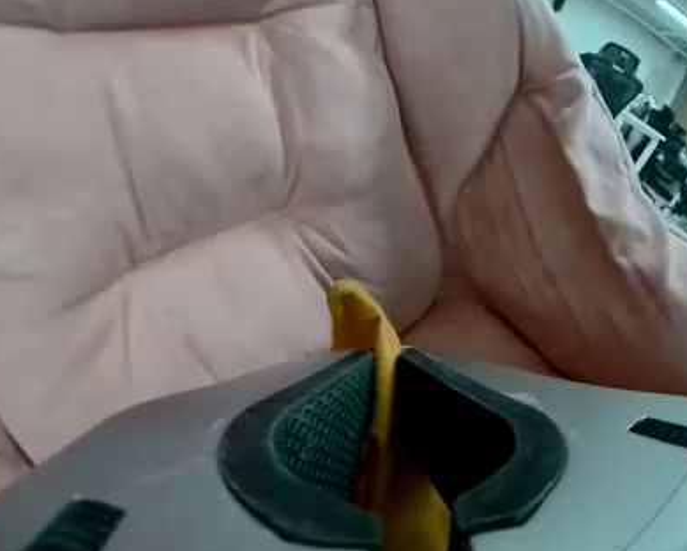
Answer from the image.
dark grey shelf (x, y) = Not visible.
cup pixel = No cup in view.
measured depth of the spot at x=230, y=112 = 6 inches.
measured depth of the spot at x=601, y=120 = 5 inches.
